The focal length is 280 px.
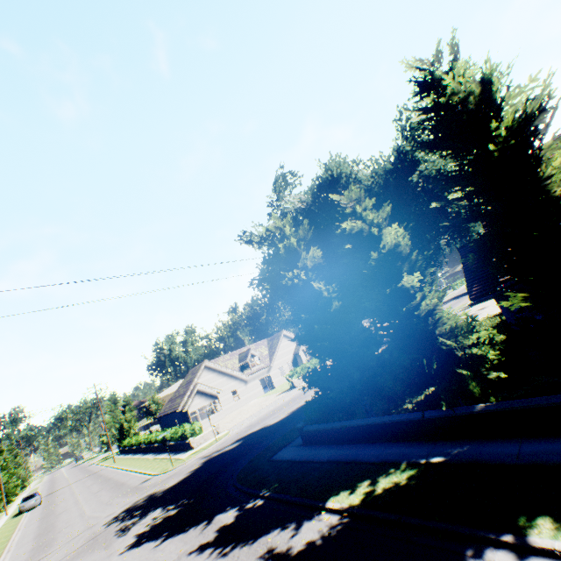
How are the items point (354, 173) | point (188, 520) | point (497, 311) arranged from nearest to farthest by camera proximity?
1. point (188, 520)
2. point (354, 173)
3. point (497, 311)

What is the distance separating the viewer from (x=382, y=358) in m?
12.7

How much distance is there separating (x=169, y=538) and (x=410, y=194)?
17716 millimetres

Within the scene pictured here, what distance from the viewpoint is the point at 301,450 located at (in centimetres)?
1289

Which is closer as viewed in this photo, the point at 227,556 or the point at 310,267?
the point at 227,556

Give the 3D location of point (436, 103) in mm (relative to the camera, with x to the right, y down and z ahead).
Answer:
(4369, -4932, 7832)

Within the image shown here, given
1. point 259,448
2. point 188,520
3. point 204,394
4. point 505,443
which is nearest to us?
point 505,443

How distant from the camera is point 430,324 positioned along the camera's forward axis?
10.4 metres

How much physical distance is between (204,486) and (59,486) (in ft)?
164

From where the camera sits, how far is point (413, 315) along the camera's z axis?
33.4 feet

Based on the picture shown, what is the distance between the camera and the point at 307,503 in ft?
27.9

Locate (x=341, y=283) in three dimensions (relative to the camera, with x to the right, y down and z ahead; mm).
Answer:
(4235, 213, 19500)

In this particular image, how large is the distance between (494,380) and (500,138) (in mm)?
8949

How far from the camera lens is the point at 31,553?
1636 cm

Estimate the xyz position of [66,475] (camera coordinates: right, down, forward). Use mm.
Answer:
(-45151, 41089, 59094)

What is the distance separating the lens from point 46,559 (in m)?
14.2

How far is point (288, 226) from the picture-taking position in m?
14.4

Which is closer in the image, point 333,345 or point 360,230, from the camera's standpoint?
point 360,230

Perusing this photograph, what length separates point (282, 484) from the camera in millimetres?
10414

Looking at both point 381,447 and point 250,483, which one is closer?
point 381,447

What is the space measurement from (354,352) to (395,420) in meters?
2.97

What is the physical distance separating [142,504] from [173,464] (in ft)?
21.2

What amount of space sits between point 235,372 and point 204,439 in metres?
14.9
